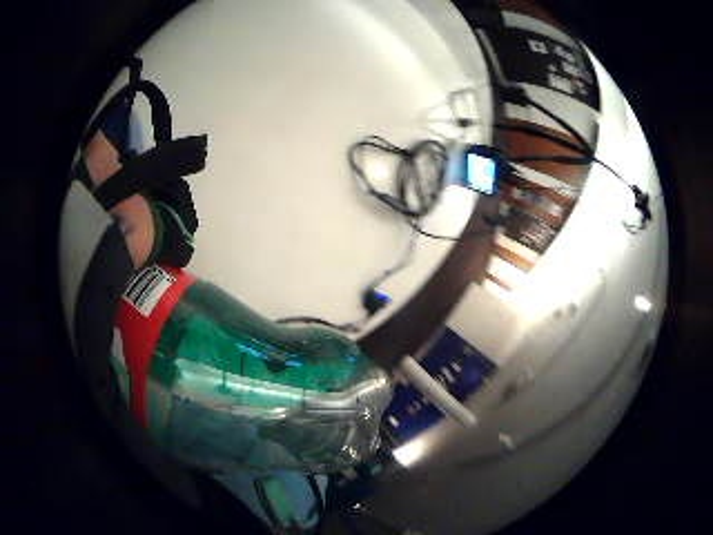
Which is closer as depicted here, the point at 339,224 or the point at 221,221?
the point at 221,221

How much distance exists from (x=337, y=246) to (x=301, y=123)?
0.192 meters

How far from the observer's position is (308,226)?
0.241 meters

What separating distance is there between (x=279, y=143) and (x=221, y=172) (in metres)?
0.077

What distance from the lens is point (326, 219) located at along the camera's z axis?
254 mm

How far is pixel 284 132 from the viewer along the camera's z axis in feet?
0.528

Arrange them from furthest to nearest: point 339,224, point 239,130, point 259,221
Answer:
1. point 339,224
2. point 259,221
3. point 239,130

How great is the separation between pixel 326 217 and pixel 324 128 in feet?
0.424

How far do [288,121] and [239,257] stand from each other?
184 millimetres

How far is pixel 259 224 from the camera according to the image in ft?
0.641

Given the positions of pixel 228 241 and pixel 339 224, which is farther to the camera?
pixel 339 224

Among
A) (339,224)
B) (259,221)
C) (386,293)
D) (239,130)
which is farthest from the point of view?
(386,293)

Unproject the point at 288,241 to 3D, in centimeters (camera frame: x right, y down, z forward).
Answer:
(-10.7, -2.3, 23.3)

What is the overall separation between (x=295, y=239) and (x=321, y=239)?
44 mm

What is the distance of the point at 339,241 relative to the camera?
0.283m

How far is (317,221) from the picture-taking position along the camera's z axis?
0.247 meters

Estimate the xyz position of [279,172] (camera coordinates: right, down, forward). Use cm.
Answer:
(-10.3, -10.7, 18.3)

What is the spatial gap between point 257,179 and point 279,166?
0.032m

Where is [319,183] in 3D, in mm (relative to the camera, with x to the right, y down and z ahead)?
(-59, -104, 221)

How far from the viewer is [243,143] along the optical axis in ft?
0.461

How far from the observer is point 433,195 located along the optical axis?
0.361 metres

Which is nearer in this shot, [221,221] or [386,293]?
[221,221]

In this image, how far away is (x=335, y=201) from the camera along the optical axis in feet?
0.815
